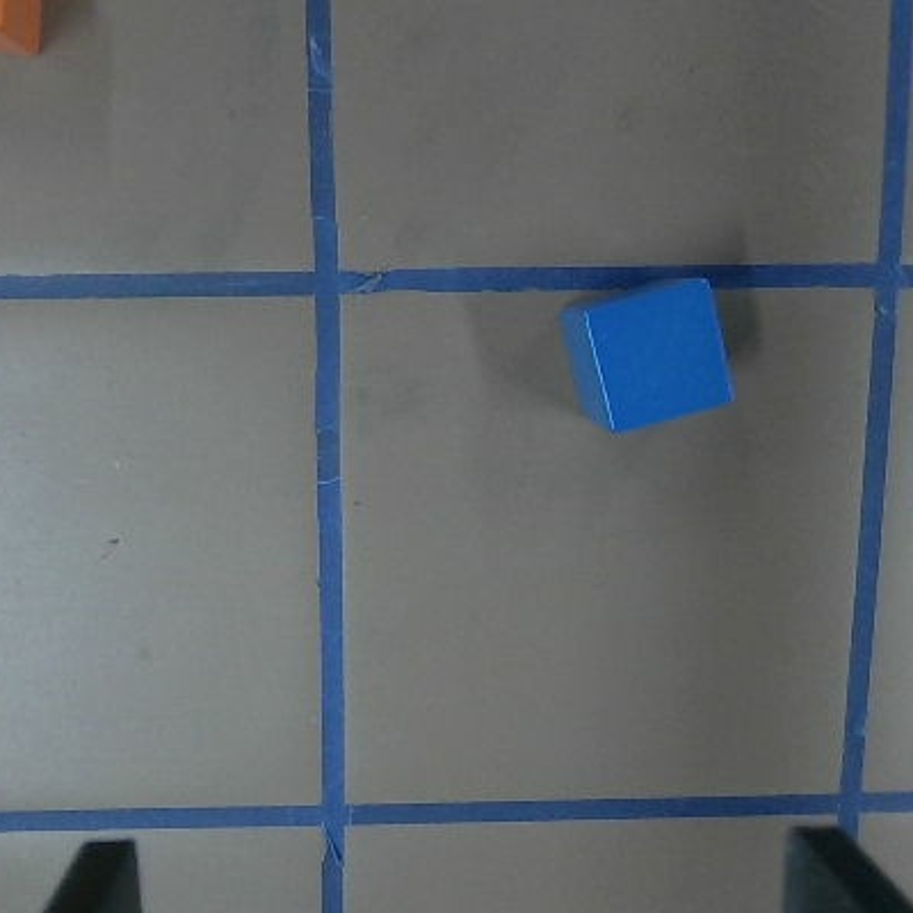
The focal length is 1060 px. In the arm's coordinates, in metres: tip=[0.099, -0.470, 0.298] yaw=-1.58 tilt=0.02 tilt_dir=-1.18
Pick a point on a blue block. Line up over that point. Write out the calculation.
Blue block: at (649, 359)
Where the gripper would land: (391, 535)
Gap right in the image ≈ 0.097 m
Gap up in the image ≈ 0.074 m
Image right, in the arm's axes = (cos(yaw), sin(yaw)) = (cos(-1.58), sin(-1.58)) = (-0.009, -1.000)
Image up, in the arm's axes = (-sin(yaw), cos(yaw)) = (1.000, -0.009)
Move = gap right * image right + gap up * image up = 0.097 * (-0.009, -1.000) + 0.074 * (1.000, -0.009) = (0.073, -0.098) m
New position = tip + move = (0.099, -0.470) + (0.073, -0.098) = (0.172, -0.568) m
Length of the move = sqrt(0.073^2 + (-0.098)^2) = 0.122 m
Lined up already (within 0.02 m)? 0.122 >= 0.02, so no
